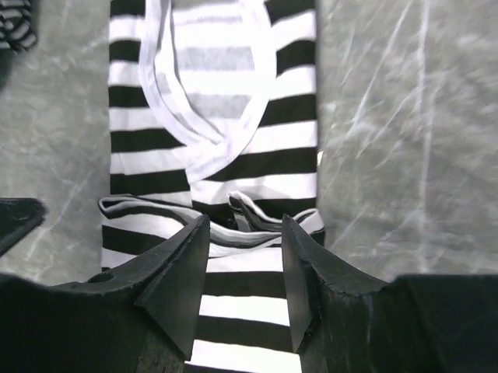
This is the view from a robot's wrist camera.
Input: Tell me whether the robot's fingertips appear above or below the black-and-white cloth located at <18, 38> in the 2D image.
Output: Below.
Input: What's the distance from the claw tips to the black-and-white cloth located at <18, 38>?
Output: ~32.5 centimetres.
